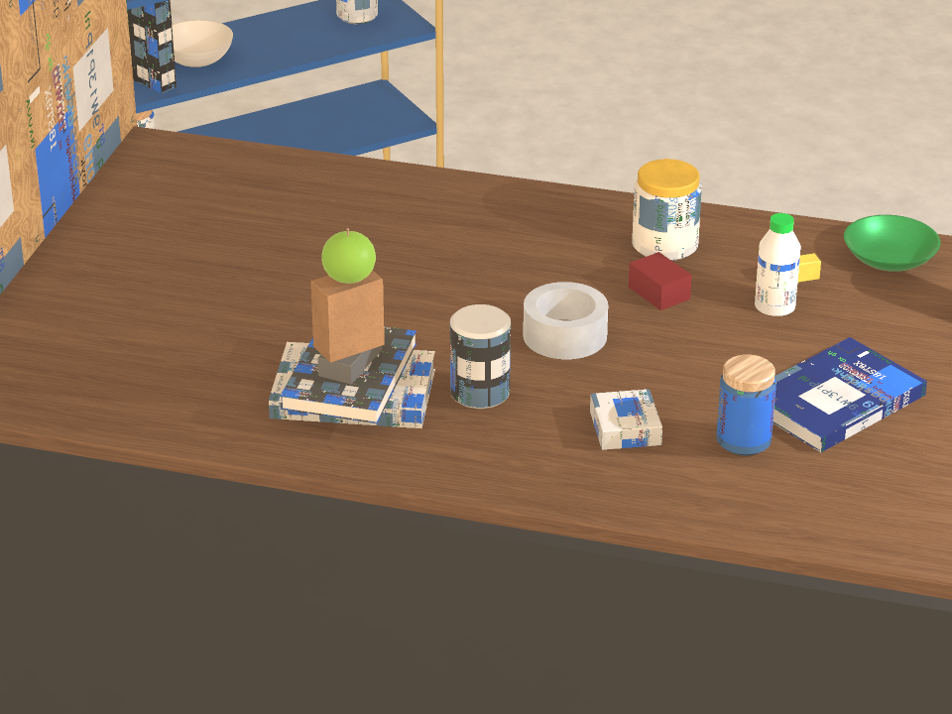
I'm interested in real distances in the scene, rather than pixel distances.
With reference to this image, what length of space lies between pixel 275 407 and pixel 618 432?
418 mm

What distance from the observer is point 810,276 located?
328.4cm

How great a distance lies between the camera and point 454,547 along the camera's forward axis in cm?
266.6

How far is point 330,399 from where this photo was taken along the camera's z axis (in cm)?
297.7

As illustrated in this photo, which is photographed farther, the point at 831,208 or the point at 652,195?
the point at 831,208

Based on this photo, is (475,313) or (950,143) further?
(950,143)

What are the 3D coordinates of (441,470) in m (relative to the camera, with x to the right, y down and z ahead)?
(-0.040, 0.134, 2.937)

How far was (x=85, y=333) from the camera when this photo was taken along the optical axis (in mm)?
3180

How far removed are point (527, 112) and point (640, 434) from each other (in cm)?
222.4

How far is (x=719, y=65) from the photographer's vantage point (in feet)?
17.328

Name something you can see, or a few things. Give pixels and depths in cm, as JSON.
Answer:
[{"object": "book", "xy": [354, 396], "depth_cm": 298.2}]

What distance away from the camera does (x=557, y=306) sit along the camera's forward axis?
125.85 inches

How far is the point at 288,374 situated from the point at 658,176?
0.591m

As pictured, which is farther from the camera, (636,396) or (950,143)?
(950,143)

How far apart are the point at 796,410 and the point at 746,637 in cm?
45.4

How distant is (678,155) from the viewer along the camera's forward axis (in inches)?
195.28

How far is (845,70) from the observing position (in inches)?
207.24

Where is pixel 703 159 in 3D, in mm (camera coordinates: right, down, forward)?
(454, -394, 4947)
